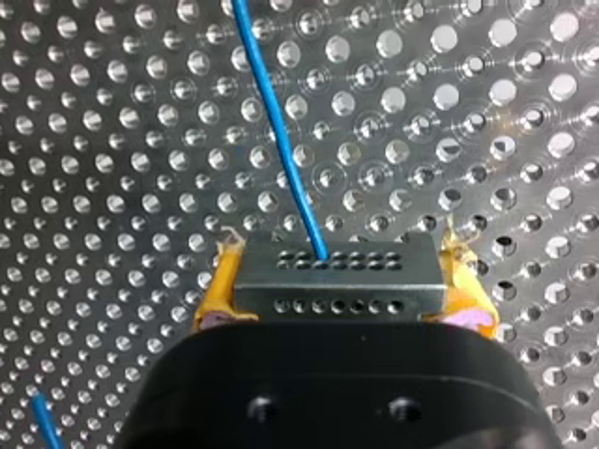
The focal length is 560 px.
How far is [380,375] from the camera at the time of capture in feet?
0.254

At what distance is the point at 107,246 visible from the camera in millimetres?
285

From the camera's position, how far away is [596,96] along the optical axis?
0.186 m

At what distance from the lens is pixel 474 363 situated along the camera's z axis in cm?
7.9

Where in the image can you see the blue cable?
[277, 120]

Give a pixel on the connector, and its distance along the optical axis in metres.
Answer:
[336, 281], 0.114 metres

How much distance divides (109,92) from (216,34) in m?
0.060

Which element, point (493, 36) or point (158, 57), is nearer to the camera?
point (493, 36)

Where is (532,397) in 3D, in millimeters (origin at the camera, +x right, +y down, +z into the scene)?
(33, 25, 78)

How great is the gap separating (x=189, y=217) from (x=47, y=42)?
96 millimetres

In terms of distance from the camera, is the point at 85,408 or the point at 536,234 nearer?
the point at 536,234

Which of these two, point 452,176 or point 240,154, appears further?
point 240,154

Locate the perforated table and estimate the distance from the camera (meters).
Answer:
(551, 141), 0.196 meters

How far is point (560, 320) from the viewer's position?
0.722ft

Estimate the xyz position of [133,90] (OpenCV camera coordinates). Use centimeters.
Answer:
(-7.0, -5.7, 24.6)

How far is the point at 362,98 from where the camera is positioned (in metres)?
0.214

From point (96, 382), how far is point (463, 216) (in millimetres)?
234

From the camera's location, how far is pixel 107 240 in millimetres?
283

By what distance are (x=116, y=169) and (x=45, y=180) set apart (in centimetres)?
4.2

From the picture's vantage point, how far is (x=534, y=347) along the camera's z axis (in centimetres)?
22.8
